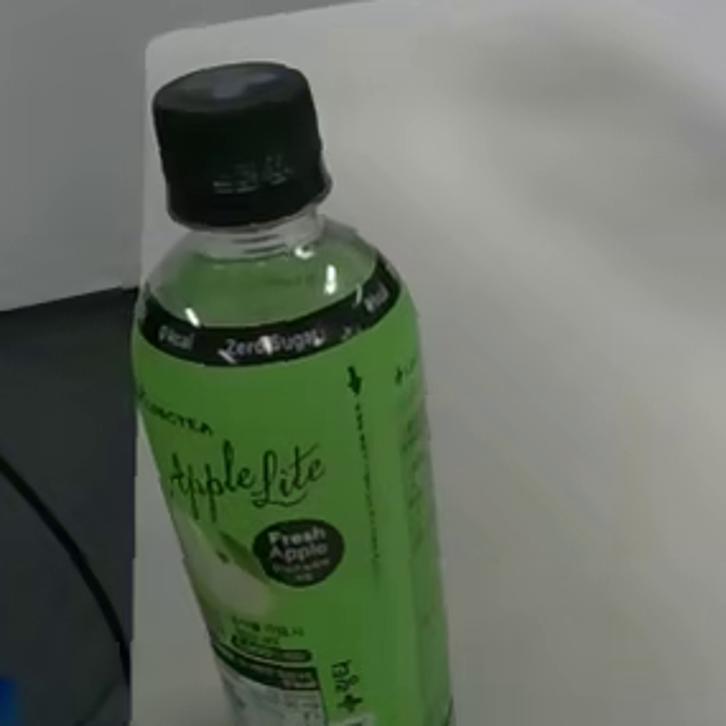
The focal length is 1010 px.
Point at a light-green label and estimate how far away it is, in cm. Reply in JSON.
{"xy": [299, 500], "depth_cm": 20.4}
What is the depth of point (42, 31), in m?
1.677
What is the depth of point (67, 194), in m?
1.838
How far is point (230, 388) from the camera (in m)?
0.190
